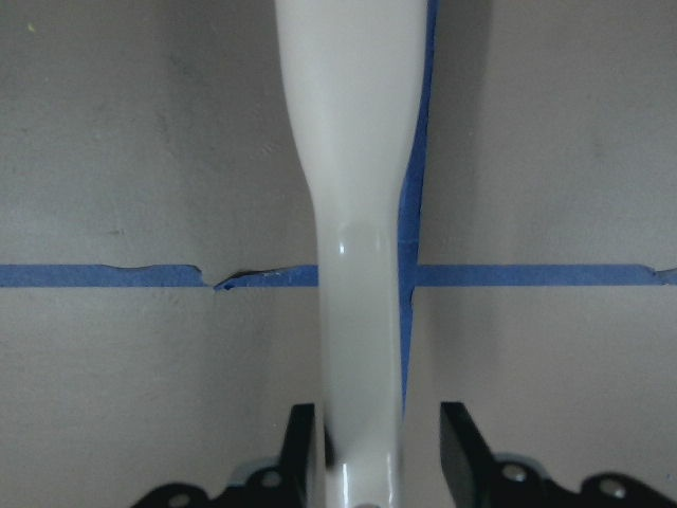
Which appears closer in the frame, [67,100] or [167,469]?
[67,100]

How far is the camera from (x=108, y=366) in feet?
0.701

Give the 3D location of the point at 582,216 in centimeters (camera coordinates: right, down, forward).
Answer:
(9.8, -1.6, 19.9)

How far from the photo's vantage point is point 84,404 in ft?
0.722

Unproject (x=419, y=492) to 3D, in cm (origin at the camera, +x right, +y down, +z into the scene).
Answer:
(4.0, 12.0, 24.9)

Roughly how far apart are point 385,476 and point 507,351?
4.15 inches

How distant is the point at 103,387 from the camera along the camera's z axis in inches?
8.56

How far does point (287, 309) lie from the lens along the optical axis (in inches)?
8.19

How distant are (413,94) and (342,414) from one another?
0.292ft

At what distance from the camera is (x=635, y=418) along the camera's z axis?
239 millimetres

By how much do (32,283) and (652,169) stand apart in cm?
25.2

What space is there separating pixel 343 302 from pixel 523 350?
12.3 centimetres

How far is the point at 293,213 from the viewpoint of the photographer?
0.192m

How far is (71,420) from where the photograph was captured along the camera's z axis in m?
0.223

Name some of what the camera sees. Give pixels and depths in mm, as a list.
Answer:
- handle (358, 275): 134 mm

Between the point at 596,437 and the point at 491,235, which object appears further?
the point at 596,437

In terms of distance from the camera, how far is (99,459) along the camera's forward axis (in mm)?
232

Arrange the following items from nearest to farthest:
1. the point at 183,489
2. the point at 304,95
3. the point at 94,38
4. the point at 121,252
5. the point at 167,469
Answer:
1. the point at 183,489
2. the point at 304,95
3. the point at 94,38
4. the point at 121,252
5. the point at 167,469
